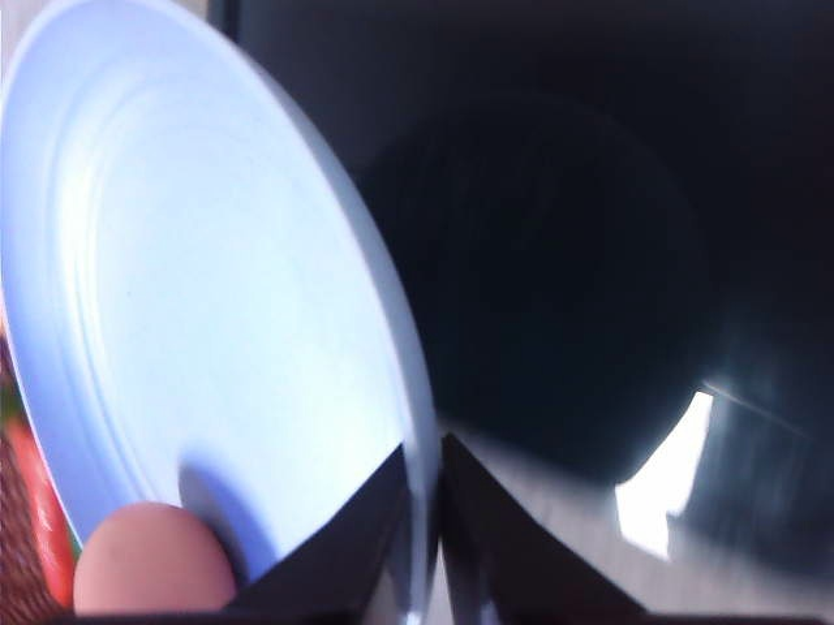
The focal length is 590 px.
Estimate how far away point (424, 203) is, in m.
0.196
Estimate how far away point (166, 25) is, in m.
0.133
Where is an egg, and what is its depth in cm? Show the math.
Location: (151, 559)
Edges: (78, 560), (224, 555)
Size in the image = √((224 - 78)² + (560 - 555)²) = 146 px
Real size ≈ 4.4 cm
Distance = focal length × real size / size in the image = 590 × 4.4 / 146 = 17.8 cm
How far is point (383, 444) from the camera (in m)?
0.134
